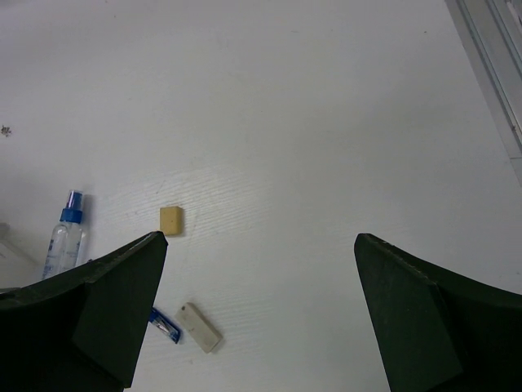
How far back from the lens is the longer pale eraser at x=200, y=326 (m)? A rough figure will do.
0.34

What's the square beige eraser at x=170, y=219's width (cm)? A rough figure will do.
3

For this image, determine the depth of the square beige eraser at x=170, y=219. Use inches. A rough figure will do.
15

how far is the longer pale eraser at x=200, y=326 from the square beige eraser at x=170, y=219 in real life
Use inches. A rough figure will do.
5

